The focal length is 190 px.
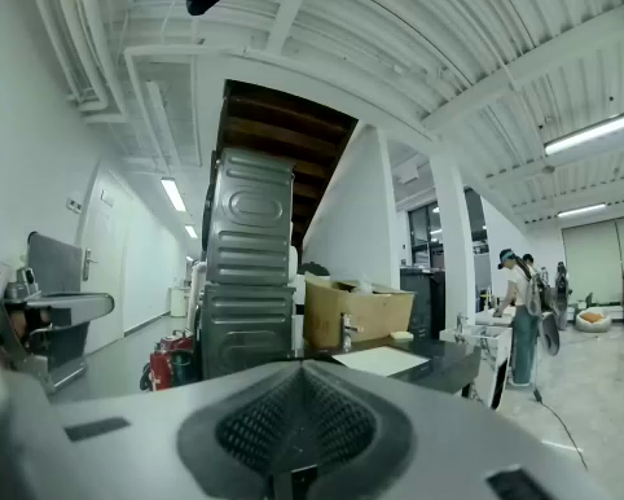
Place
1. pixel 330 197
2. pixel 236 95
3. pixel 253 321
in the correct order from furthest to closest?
pixel 330 197, pixel 236 95, pixel 253 321

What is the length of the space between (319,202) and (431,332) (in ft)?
6.55

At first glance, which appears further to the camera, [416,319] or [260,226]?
[416,319]

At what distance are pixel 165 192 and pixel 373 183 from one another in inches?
135.80

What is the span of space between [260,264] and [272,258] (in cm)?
8.1

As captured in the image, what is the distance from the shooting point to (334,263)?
224.0 centimetres

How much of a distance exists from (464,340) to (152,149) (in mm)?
3563

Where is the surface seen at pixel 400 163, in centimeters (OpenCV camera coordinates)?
(151.3, -148.0, 308.3)

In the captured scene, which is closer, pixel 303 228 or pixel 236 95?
pixel 236 95

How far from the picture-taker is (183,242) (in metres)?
3.53

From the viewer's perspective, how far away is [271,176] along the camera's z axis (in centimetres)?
121.2

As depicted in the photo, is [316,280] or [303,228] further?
[303,228]

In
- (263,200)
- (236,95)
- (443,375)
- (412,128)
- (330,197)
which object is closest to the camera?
(443,375)

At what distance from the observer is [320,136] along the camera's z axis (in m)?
1.99

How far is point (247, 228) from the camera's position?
3.582 feet

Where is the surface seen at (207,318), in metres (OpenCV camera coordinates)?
(-0.553, 0.357, 0.916)

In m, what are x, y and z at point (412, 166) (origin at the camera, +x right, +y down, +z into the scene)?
(1.758, -1.479, 3.132)

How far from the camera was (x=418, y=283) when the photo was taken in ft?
5.81

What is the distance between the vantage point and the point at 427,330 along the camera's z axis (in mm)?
1721

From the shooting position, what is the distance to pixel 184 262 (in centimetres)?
348.2

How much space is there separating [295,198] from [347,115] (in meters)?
1.13

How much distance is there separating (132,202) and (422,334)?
4.05 m

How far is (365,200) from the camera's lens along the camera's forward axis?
6.118 ft
